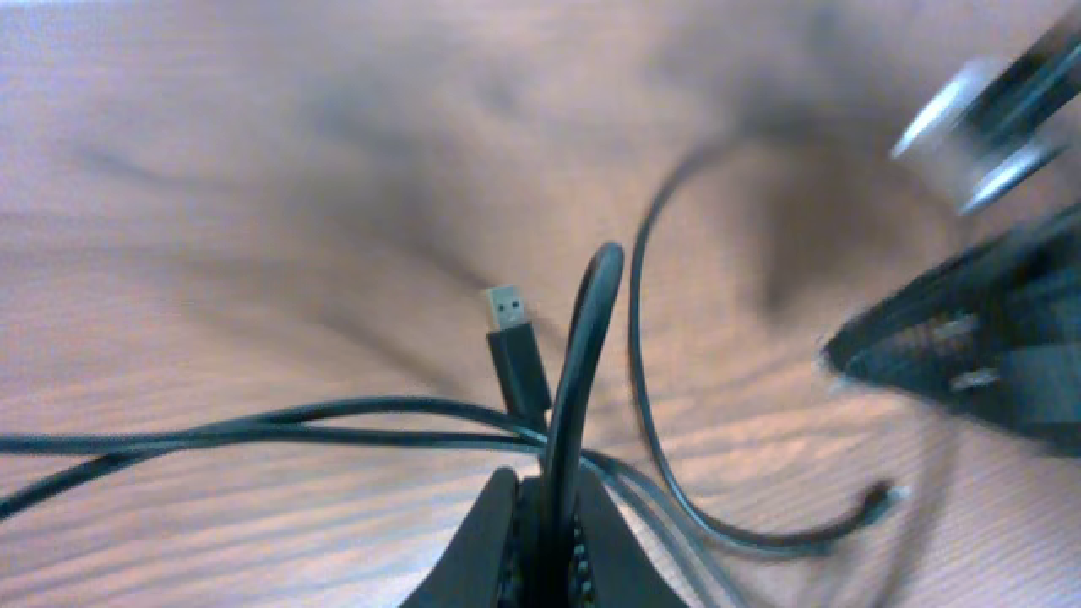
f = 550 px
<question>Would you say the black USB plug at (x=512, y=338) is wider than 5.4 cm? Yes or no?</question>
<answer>No</answer>
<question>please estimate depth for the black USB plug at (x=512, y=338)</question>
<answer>10.9 in</answer>
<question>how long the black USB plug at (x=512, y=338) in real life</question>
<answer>2.9 in</answer>
